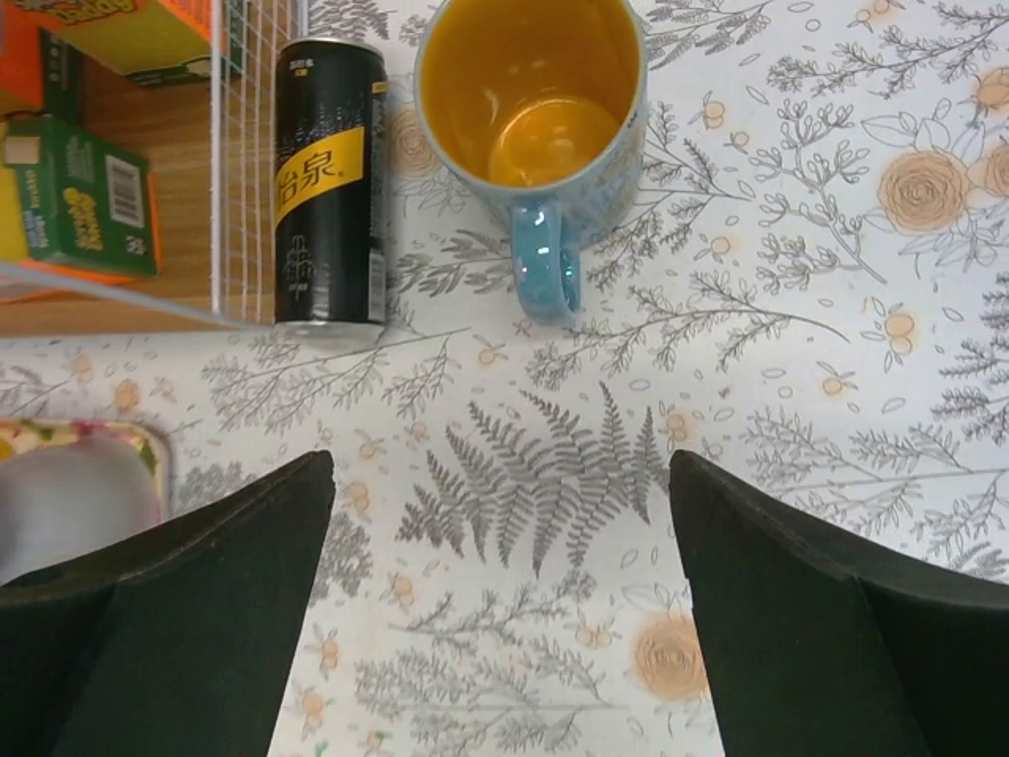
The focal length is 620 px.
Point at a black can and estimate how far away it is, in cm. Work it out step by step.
Location: (331, 197)
Edges: (331, 38), (331, 338)
Span in the image = 338 - 38 = 300 px
Actual span ≈ 14.6 cm
Depth = focal length × actual span / span in the image = 620 × 14.6 / 300 = 30.2 cm
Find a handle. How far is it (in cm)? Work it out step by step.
Location: (547, 272)
Edges: (540, 202), (552, 324)
Span in the image = √((552 - 540)² + (324 - 202)²) = 123 px
Actual span ≈ 5.0 cm
Depth = focal length × actual span / span in the image = 620 × 5.0 / 123 = 25.2 cm
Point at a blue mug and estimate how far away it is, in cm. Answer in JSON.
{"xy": [530, 85], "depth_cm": 30.2}
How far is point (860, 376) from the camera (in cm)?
30.4
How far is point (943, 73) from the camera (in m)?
0.294
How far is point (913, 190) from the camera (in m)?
0.297
